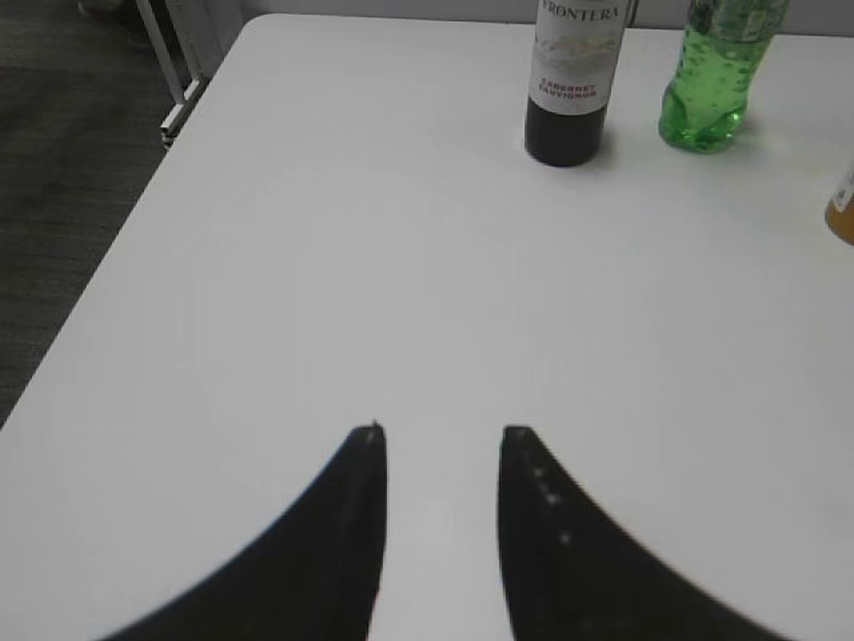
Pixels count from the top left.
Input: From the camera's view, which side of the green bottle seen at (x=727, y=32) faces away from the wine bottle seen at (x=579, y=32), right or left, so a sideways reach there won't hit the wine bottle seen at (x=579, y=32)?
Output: right
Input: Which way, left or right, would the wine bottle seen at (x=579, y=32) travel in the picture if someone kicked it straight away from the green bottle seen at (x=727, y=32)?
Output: left
